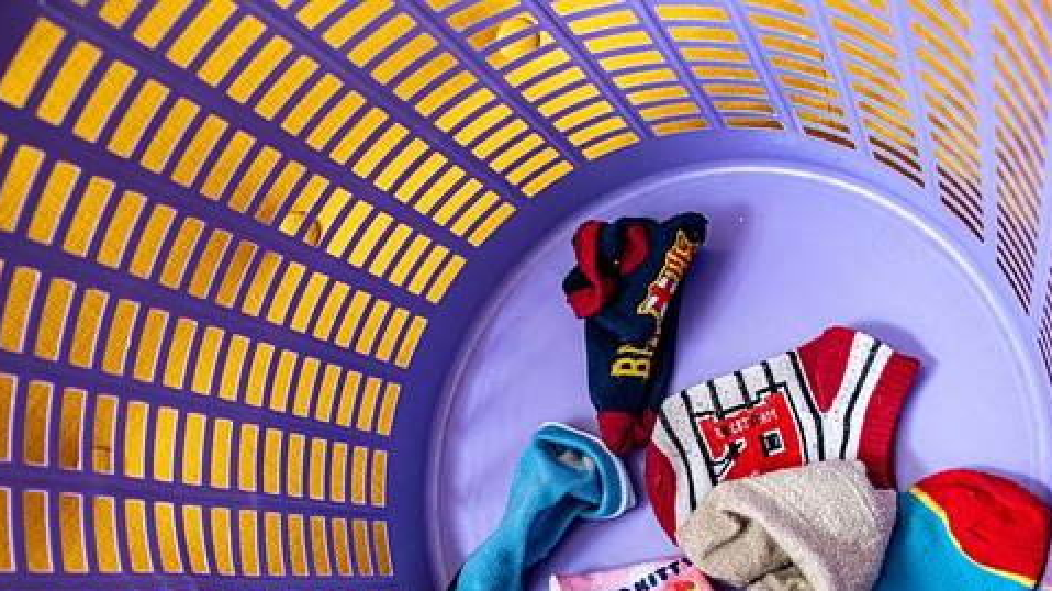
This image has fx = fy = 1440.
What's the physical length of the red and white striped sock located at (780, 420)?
About 14.3 cm.

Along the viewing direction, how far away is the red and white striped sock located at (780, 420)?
Roughly 71.0 cm from the viewpoint.

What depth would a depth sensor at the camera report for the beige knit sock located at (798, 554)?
Close to 65.3 cm.

